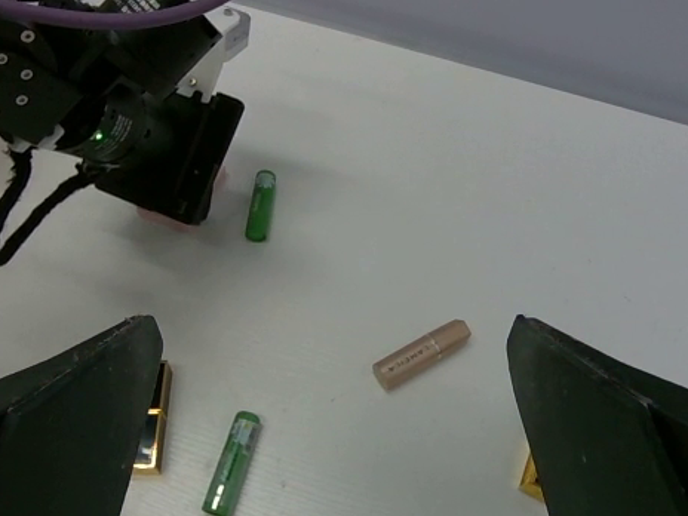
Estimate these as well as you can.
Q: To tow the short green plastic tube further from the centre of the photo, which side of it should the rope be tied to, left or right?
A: left
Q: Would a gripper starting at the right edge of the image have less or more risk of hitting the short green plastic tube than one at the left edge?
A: less
